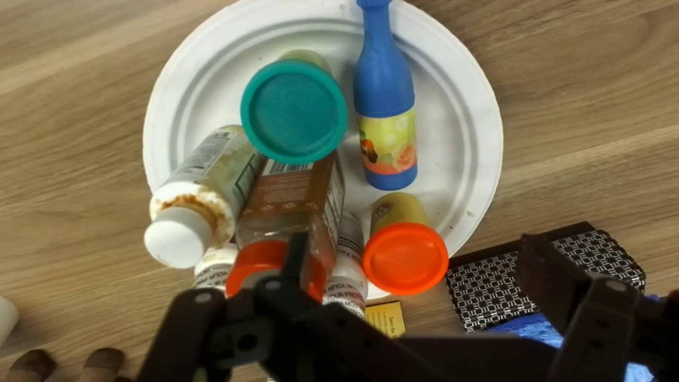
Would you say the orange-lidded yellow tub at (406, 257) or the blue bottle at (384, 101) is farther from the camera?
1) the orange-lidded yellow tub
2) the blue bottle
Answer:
1
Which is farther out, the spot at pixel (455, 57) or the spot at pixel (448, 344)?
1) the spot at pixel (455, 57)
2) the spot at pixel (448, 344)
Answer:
1
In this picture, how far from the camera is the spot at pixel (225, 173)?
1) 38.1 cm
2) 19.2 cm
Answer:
2
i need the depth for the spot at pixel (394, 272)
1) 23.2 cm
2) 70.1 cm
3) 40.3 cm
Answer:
1
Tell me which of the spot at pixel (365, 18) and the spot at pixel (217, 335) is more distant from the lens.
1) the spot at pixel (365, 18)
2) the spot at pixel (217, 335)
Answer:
1
